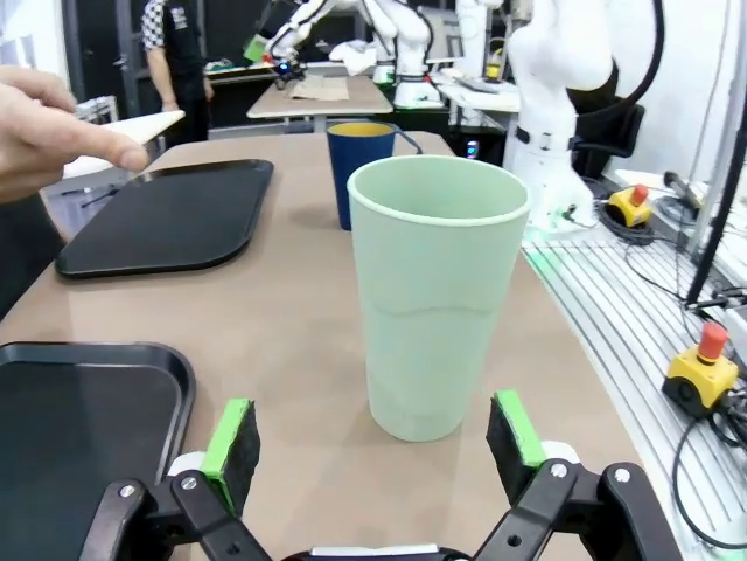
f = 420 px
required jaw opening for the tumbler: 0.072 m
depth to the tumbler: 0.182 m
